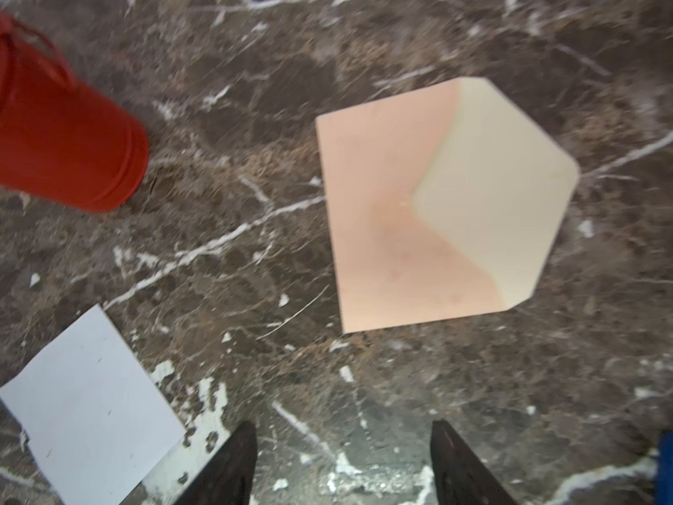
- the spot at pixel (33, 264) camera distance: 25.9 cm
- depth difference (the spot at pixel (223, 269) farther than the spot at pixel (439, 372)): 3.6 cm
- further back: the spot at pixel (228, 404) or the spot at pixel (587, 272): The spot at pixel (228, 404)
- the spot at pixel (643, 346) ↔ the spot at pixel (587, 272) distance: 5.2 cm
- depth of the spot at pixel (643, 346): 17.4 cm
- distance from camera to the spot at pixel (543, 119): 20.1 cm
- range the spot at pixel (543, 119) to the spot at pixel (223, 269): 26.2 cm
